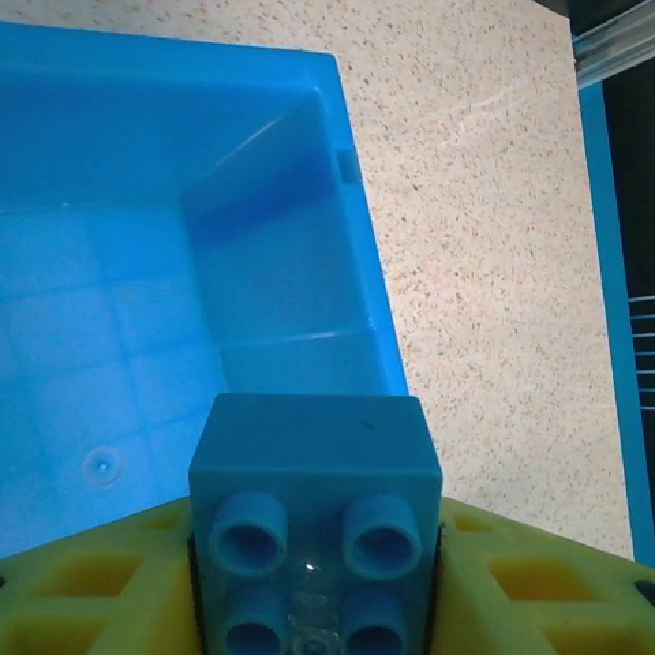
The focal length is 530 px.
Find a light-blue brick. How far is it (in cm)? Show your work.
Position in the image: (315, 478)
Opposite edges: (194, 524), (438, 524)
Size in the image = 438 - 194 = 244 px
True size ≈ 3.3 cm
Distance = focal length × true size / size in the image = 530 × 3.3 / 244 = 7.2 cm
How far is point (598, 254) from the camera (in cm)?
49.6
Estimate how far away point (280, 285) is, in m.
0.203
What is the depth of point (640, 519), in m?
0.521
